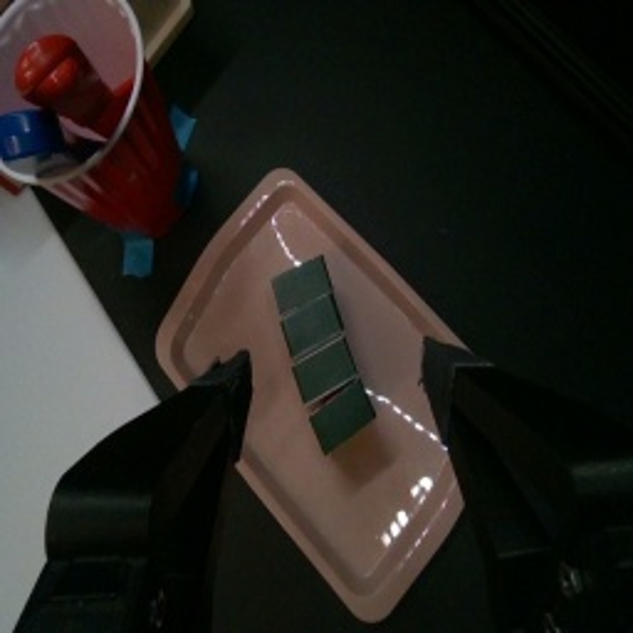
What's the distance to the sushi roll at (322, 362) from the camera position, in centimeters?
24.7 centimeters.
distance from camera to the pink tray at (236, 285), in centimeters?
30.1 centimeters.
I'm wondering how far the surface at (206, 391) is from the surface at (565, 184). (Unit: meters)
0.307 meters.
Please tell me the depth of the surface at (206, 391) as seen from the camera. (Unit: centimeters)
10.8 centimeters.
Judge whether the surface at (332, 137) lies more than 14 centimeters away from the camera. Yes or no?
Yes.
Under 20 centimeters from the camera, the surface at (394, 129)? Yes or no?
No.
